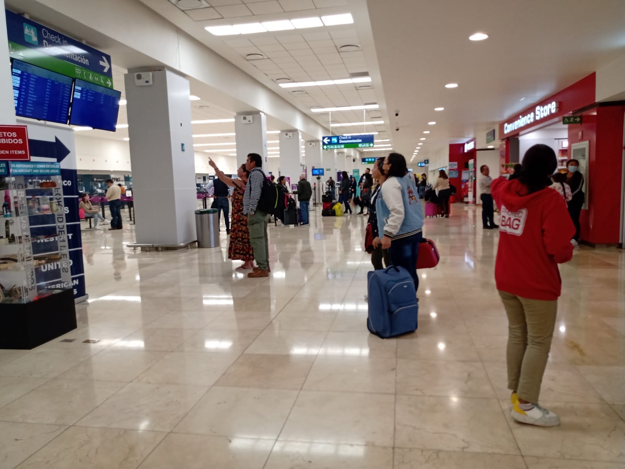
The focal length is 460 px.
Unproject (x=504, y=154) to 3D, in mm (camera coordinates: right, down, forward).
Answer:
(6583, -2733, 15602)

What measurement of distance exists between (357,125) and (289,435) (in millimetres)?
21748

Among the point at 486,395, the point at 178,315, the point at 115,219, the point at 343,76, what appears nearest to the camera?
the point at 486,395

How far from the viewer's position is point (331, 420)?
2.52 meters

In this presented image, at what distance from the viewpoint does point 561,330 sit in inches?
152

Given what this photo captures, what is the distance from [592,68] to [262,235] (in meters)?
6.69

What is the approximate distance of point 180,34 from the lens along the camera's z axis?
8.85 m

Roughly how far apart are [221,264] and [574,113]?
7615 mm

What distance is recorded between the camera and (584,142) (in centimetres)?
870

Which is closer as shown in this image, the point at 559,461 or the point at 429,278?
the point at 559,461

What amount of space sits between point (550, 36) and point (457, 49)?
129 cm

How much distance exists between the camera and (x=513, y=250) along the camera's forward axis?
7.82 feet

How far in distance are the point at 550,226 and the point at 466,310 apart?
250cm

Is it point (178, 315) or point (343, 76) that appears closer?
point (178, 315)

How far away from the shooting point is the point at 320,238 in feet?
34.9

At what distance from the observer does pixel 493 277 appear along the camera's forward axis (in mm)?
6016

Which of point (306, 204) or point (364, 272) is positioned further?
point (306, 204)

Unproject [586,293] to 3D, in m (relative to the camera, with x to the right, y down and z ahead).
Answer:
(3.04, 0.65, 5.07)

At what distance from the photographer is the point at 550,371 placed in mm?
3057

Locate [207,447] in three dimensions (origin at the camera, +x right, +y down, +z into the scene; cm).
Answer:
(-53, 107, 230)

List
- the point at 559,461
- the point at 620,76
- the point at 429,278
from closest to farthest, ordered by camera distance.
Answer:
1. the point at 559,461
2. the point at 429,278
3. the point at 620,76

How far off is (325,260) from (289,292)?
7.00 ft

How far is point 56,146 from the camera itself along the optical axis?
477cm
